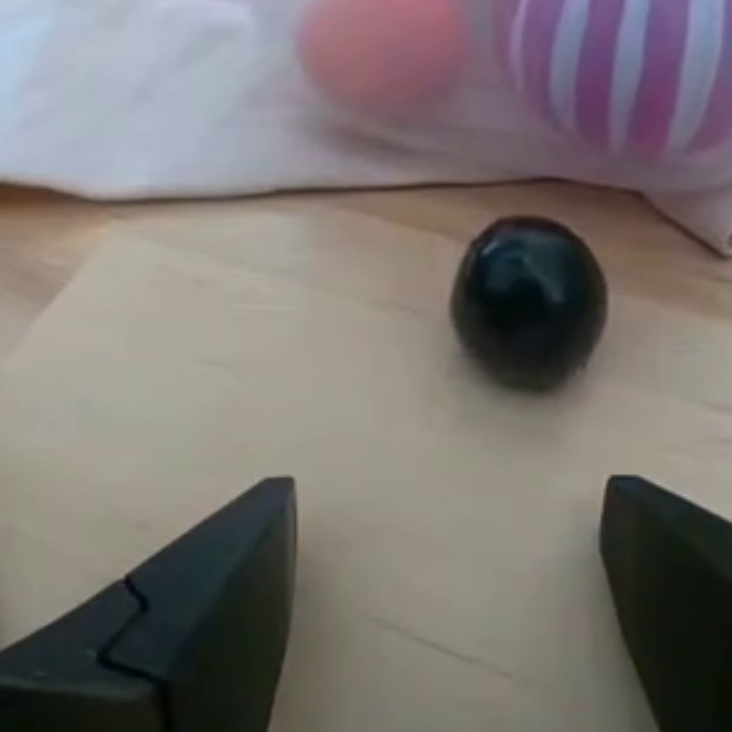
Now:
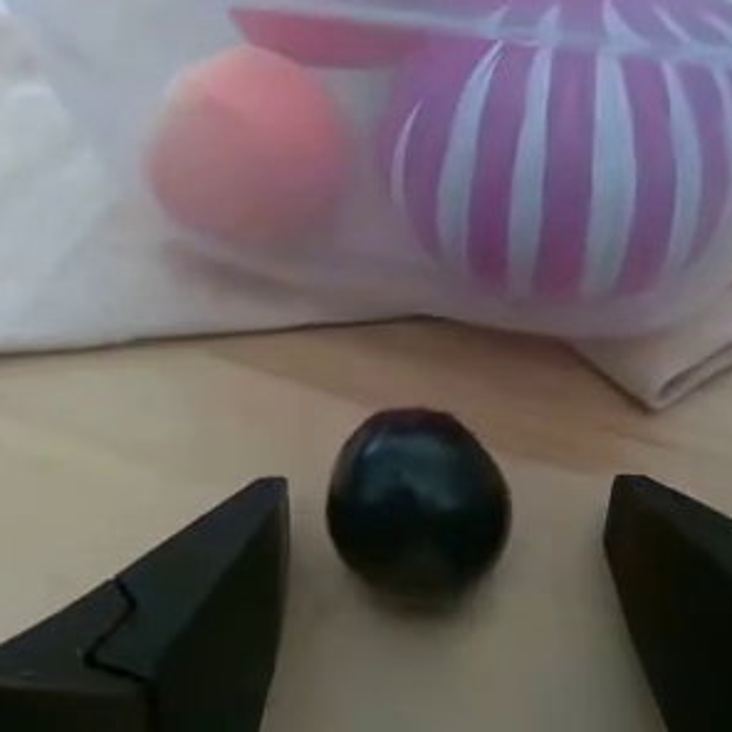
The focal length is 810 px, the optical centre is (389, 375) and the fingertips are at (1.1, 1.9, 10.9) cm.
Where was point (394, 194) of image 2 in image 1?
[512, 62]
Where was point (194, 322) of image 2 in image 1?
[328, 177]
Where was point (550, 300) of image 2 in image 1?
[638, 156]
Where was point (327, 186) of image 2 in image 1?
[449, 63]
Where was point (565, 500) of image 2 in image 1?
[647, 322]
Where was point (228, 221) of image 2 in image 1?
[368, 87]
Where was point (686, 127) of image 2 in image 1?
out of view
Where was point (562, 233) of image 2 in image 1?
[657, 86]
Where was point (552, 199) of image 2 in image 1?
[651, 51]
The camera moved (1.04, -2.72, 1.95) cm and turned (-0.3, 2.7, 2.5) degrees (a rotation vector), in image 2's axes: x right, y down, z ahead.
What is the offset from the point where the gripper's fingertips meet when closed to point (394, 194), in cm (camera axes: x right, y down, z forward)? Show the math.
In image 1: (512, 62)
Lens distortion: small
Without the rotation = (512, 62) rotated by (0.3, -2.7, -2.5) degrees = (460, 55)
Shift in y = 55 − 194 = -139 px
Pixels from centre = 55 − 375 = -320 px
Depth = (focal length × move down − pixels from centre × move ahead) / shift = (810 × (-2.72) − (-320) × 1.95) / (-139) = (-2203.2 − (-624)) / (-139) = -1579.2 / (-139) = 11.4 cm
Right of the camera = (x − centre x) × depth / focal length = (394 − 389) × 11.4 / 810 = 0.1 cm
Down from the camera = (y − centre y) × depth / focal length = (194 − 375) × 11.4 / 810 = -2.5 cm
Offset = (right, down, depth) − fingertips = (0.1, -2.5, 11.4) − (1.1, 1.9, 10.9) = (-1.0, -4.4, 0.5) cm
Would the fingertips close on that exact spot? no
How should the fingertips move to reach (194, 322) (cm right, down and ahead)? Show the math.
In image 1: (328, 177)
Lens distortion: small
Without the rotation = (328, 177) rotated by (0.3, -2.7, -2.5) degrees = (281, 175)
Shift in y = 175 − 322 = -147 px
Pixels from centre = 175 − 375 = -200 px
Depth = (focal length × move down − pixels from centre × move ahead) / shift = (810 × (-2.72) − (-200) × 1.95) / (-147) = (-2203.2 − (-390)) / (-147) = -1813.2 / (-147) = 12.3 cm
Right of the camera = (x − centre x) × depth / focal length = (194 − 389) × 12.3 / 810 = -3.0 cm
Down from the camera = (y − centre y) × depth / focal length = (322 − 375) × 12.3 / 810 = -0.8 cm
Offset = (right, down, depth) − fingertips = (-3.0, -0.8, 12.3) − (1.1, 1.9, 10.9) = (-4.1, -2.7, 1.4) cm
Would the fingertips close on that exact spot? no
